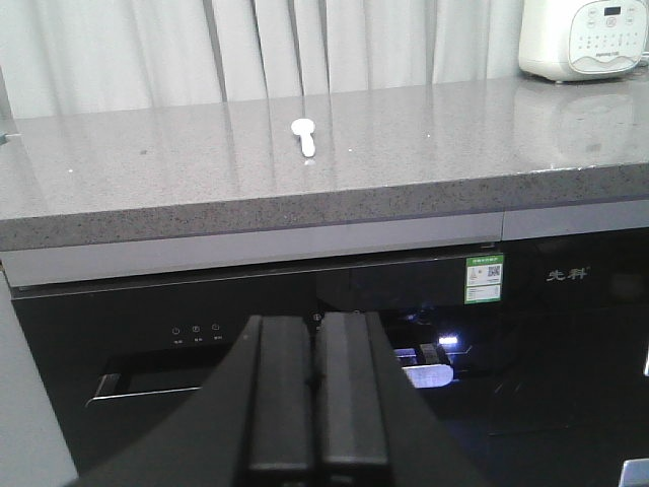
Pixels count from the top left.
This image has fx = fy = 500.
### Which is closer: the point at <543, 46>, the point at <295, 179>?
The point at <295, 179>

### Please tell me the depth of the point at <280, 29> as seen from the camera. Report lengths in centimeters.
109.8 cm

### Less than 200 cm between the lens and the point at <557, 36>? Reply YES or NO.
YES

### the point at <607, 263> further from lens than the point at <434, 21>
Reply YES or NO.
NO

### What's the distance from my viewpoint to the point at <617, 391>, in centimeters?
70.9 cm

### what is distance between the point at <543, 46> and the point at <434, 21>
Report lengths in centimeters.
23.8 cm

